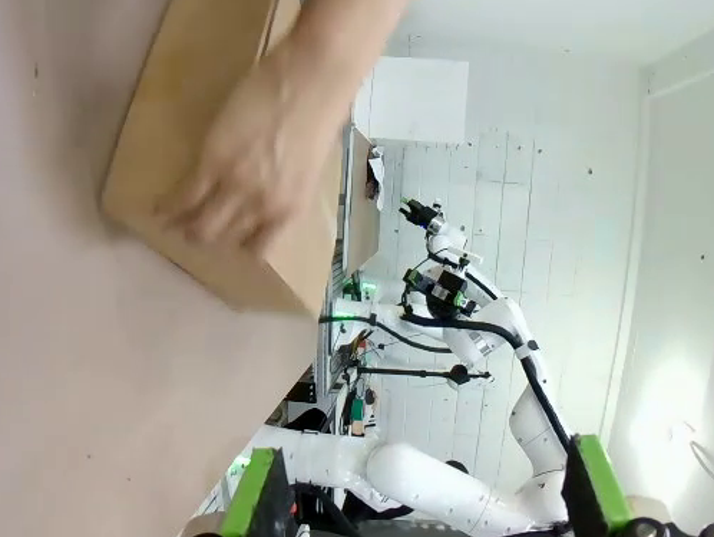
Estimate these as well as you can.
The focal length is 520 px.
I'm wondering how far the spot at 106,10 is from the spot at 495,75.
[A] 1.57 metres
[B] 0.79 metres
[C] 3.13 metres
[C] 3.13 metres
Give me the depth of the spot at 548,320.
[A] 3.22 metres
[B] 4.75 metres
[A] 3.22 metres
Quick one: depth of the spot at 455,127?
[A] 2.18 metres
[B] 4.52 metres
[A] 2.18 metres
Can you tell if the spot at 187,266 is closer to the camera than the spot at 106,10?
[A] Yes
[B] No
[B] No
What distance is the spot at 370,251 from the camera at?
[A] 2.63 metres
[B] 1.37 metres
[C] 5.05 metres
[A] 2.63 metres
